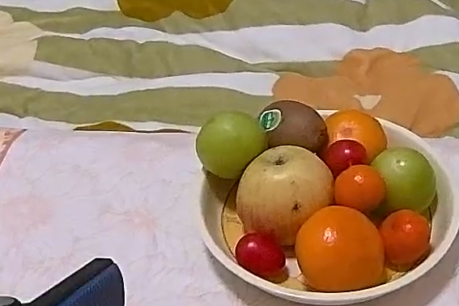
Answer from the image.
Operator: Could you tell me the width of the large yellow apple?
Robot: ~7.6 cm
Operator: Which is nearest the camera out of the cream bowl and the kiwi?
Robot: The cream bowl
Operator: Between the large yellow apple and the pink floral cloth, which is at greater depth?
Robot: The pink floral cloth
